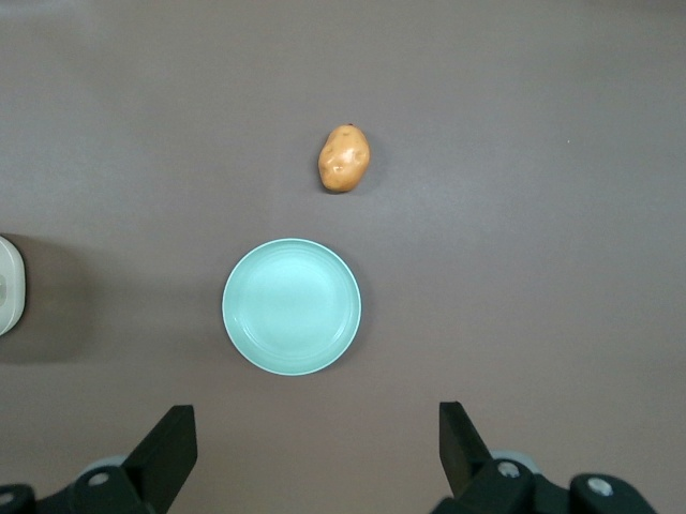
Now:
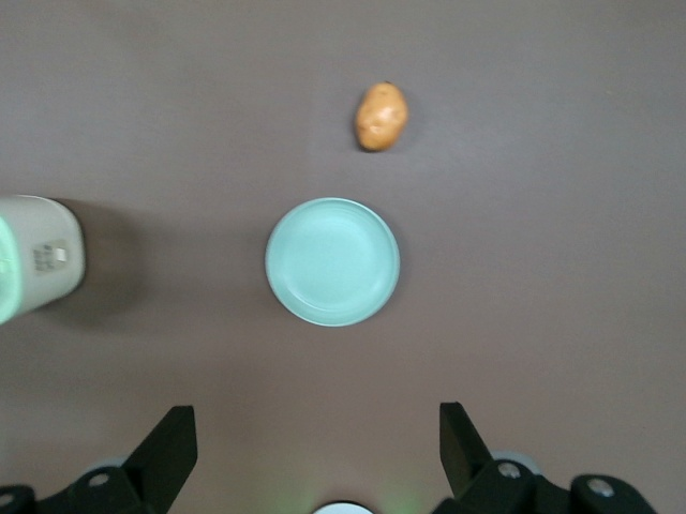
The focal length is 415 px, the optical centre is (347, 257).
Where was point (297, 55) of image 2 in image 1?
[262, 97]
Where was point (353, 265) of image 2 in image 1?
[314, 309]
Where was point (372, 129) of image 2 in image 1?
[334, 169]
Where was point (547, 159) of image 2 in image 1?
[511, 203]
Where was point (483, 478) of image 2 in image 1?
on the gripper
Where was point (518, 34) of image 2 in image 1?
[478, 84]
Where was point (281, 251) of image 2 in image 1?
[238, 293]
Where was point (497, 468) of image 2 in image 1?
on the gripper
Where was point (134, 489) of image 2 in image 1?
on the gripper
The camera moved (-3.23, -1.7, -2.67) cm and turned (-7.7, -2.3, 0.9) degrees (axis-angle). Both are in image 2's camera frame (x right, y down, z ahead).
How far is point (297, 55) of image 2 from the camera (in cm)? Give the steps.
In image 1: (262, 97)
Lens distortion: small
Without the rotation = (262, 97) rotated by (7.7, 2.3, -0.9) degrees = (271, 32)
Parallax in x = 271 - 297 = -26 px
Pixels from centre = 271 - 347 = -76 px
Depth = (focal length * move right - pixels from centre * move ahead) / parallax = (415 * (-3.23) - (-76) * (-2.67)) / (-26) = (-1340.45 - 202.92) / (-26) = -1543.37 / (-26) = 59.4 cm
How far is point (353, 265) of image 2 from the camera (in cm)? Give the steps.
In image 1: (314, 309)
Lens distortion: small
Without the rotation = (314, 309) rotated by (7.7, 2.3, -0.9) degrees = (331, 253)
Parallax in x = 331 - 353 = -22 px
Pixels from centre = 331 - 347 = -16 px
Depth = (focal length * move right - pixels from centre * move ahead) / parallax = (415 * (-3.23) - (-16) * (-2.67)) / (-22) = (-1340.45 - 42.72) / (-22) = -1383.17 / (-22) = 62.9 cm
